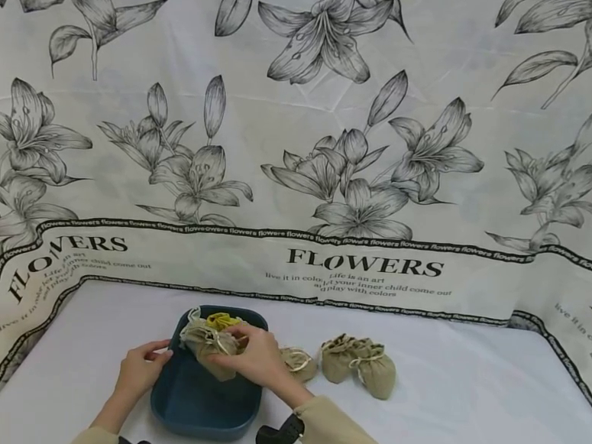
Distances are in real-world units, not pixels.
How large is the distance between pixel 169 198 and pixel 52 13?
324 mm

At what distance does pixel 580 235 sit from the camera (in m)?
0.70

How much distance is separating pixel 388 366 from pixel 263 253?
30.5 cm

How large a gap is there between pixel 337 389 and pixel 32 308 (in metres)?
0.57

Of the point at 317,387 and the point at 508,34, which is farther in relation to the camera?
the point at 317,387

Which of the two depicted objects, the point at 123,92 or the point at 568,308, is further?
the point at 568,308

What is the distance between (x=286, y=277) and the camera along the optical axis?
2.487 feet

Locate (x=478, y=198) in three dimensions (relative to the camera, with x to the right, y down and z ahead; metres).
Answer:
(0.290, -0.042, 0.631)

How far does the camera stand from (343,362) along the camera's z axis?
644 mm

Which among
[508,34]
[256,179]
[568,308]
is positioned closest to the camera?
[508,34]

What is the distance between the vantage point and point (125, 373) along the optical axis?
1.681 ft

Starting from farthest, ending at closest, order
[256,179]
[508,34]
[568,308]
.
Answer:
[568,308]
[256,179]
[508,34]

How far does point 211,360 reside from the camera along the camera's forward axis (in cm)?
53.1

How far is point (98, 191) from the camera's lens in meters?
0.61

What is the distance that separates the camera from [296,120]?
0.54 m

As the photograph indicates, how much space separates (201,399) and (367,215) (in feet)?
1.45

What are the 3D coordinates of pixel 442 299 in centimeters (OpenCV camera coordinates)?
(29.4, 17.5, 78.8)

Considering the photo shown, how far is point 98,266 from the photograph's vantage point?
0.75m

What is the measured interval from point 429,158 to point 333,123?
16.2 centimetres

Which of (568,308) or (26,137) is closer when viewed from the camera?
(26,137)

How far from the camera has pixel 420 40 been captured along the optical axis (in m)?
0.49

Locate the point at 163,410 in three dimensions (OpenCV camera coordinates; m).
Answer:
(-0.209, 0.329, 0.560)

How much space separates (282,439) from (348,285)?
38.0cm
